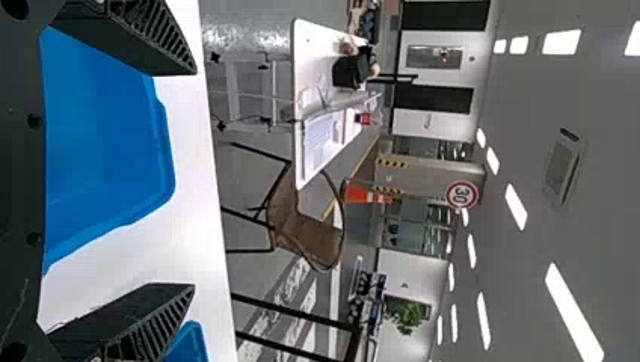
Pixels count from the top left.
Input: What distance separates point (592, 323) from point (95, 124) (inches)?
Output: 147.4
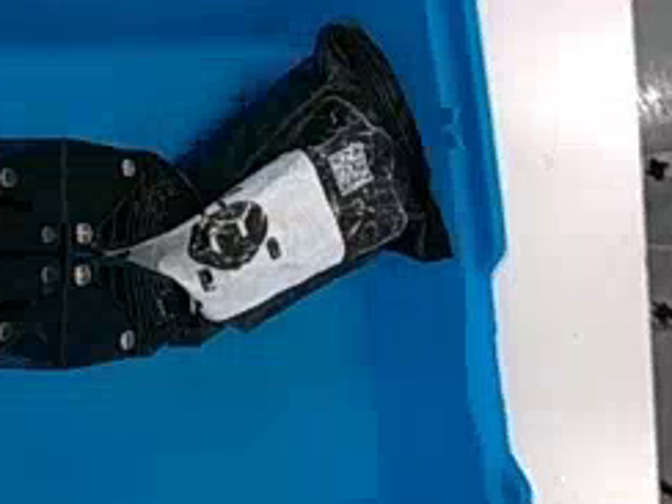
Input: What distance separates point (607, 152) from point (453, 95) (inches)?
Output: 7.3
